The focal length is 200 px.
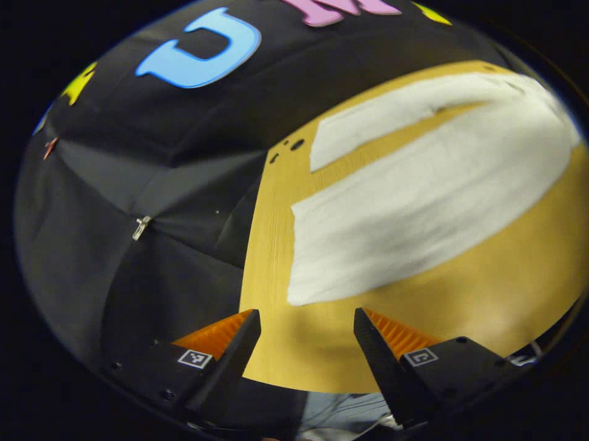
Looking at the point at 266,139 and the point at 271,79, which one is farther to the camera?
the point at 266,139

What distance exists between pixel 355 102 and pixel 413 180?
1.411ft

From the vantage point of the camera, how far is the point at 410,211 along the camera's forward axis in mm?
196

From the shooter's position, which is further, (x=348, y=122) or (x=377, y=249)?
(x=348, y=122)

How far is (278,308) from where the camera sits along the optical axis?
0.237m

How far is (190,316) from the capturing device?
1.838 feet

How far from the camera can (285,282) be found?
260 mm

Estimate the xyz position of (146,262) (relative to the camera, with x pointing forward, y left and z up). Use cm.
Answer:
(53.0, 52.3, -16.2)

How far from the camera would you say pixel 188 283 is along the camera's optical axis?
1.974 feet

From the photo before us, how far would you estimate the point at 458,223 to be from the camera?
147 mm

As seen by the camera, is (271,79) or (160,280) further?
(160,280)

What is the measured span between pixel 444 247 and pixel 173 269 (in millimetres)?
746

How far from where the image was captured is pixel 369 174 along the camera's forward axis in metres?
0.276

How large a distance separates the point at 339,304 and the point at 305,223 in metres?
0.154

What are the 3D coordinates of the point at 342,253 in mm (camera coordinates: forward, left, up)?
(227, -57, -45)

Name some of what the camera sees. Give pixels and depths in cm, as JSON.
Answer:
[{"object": "trousers", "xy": [423, 203], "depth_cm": 18.9}]

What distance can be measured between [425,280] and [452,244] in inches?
1.91

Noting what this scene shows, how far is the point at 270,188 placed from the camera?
19.07 inches
